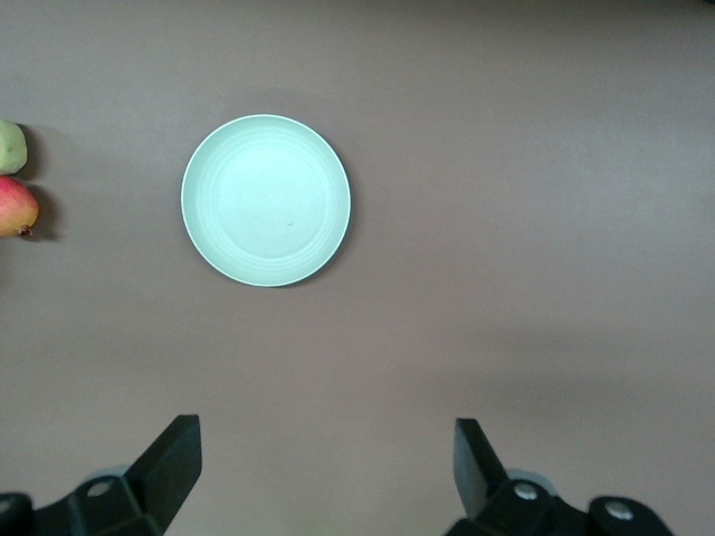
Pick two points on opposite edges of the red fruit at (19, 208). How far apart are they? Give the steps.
Real size ~ 7.1 cm
Edges: (19, 181), (19, 235)
Size in pixels = 235 - 181 = 54 px
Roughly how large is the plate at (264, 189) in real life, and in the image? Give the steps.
Real size ~ 22.8 cm
Edges: (265, 115), (265, 286)
Size in pixels = 286 - 115 = 171 px
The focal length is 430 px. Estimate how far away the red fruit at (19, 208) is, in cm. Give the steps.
Depth = focal length * real size / size in pixels = 430 * 7.1 / 54 = 56.5 cm
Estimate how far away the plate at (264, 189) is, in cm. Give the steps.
Depth = focal length * real size / size in pixels = 430 * 22.8 / 171 = 57.3 cm
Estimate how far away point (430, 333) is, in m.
0.61
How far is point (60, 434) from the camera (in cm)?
65.3
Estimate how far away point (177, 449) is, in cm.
13.0
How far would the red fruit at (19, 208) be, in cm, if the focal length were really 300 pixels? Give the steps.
Depth = focal length * real size / size in pixels = 300 * 7.1 / 54 = 39.4 cm
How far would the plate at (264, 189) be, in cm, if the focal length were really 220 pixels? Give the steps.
Depth = focal length * real size / size in pixels = 220 * 22.8 / 171 = 29.3 cm
